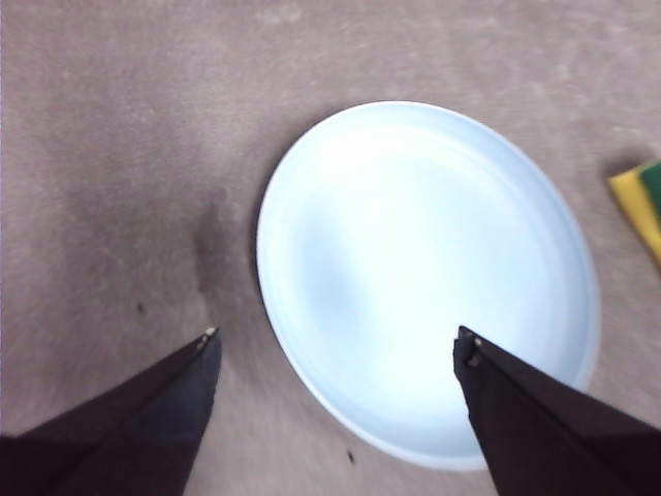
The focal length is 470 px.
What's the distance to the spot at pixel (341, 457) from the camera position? Around 9 in.
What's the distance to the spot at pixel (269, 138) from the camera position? Around 11 in.
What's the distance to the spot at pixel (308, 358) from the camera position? Around 9 in.
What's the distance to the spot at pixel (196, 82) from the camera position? Around 11 in.
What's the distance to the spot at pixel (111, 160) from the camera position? Around 10 in.
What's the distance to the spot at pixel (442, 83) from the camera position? Around 14 in.
